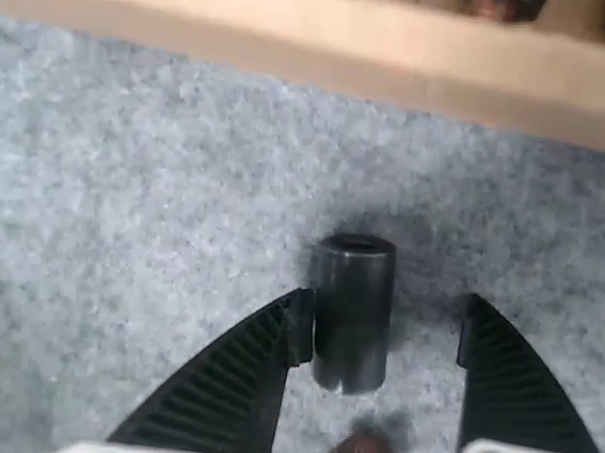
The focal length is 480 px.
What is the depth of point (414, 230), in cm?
11.9
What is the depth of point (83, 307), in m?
0.126
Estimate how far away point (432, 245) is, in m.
0.120
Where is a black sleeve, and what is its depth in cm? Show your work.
Pixel: (351, 309)
Opposite edges: (341, 386), (355, 233)
Apparent size = sqrt((355 - 341)**2 + (386 - 233)**2) = 154 px
Actual size ~ 3.6 cm
Depth = focal length * actual size / apparent size = 480 * 3.6 / 154 = 11.2 cm
